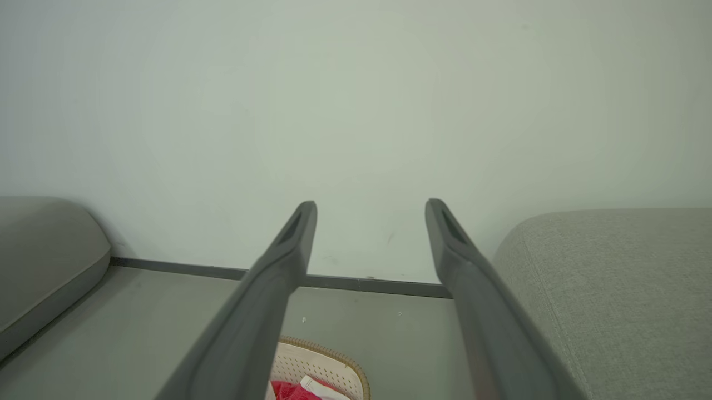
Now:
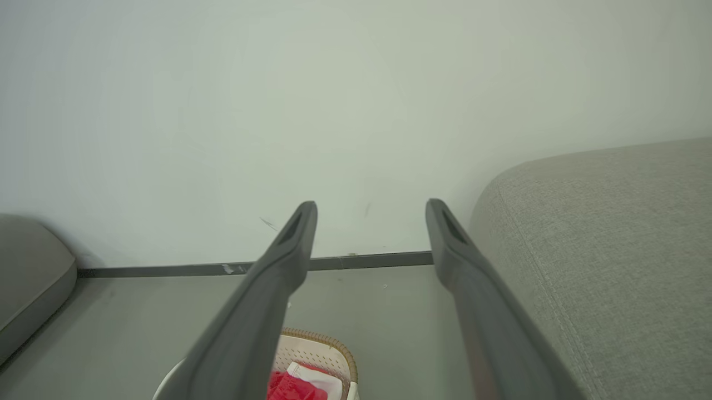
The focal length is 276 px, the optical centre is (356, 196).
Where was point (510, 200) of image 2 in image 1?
[533, 248]
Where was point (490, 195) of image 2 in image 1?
[515, 240]
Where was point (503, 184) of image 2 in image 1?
[527, 231]
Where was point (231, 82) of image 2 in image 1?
[284, 109]
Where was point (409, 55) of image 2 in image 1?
[449, 103]
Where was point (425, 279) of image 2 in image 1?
[441, 312]
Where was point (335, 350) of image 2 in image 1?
[350, 369]
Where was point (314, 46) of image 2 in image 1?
[363, 86]
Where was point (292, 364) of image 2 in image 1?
[305, 378]
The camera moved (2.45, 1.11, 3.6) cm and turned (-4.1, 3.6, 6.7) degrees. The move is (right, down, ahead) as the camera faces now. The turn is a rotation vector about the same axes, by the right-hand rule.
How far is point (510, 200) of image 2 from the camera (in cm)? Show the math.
In image 1: (533, 248)
Lens distortion: small
Corrected for the turn = (533, 248) rotated by (4.1, -3.6, -6.7) degrees = (512, 207)
Disparity in y = 207 - 200 = 7 px, too small to triangulate
Depth by eye ~ 33.7 cm
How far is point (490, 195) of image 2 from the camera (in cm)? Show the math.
In image 1: (515, 240)
Lens distortion: small
Corrected for the turn = (515, 240) rotated by (4.1, -3.6, -6.7) degrees = (495, 202)
Disparity in y = 202 - 195 = 7 px, too small to triangulate
Depth by eye ~ 37.9 cm
